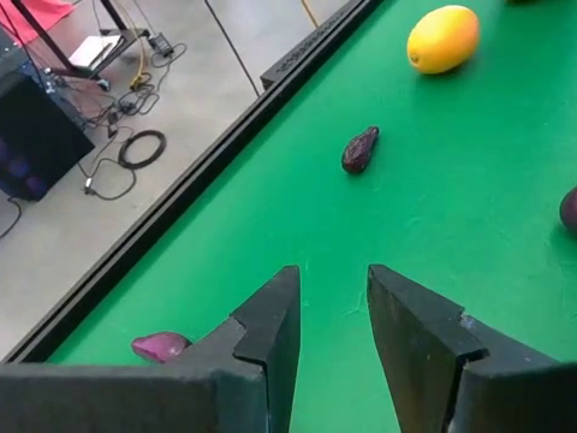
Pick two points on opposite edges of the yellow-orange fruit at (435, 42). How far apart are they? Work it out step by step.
Actual span: about 7.0 cm
Edge pixels: (409, 56), (477, 22)
Span in pixels = sqrt((477 - 409)^2 + (56 - 22)^2) = 76 px
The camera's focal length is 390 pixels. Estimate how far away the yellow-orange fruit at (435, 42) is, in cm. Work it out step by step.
Distance from the camera = focal length * actual span / span in pixels = 390 * 7.0 / 76 = 35.9 cm
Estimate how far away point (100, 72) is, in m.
2.792
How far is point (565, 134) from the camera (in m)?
0.313
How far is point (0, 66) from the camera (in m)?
1.919
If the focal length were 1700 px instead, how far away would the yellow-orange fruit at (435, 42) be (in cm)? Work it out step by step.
Distance from the camera = focal length * actual span / span in pixels = 1700 * 7.0 / 76 = 156.6 cm
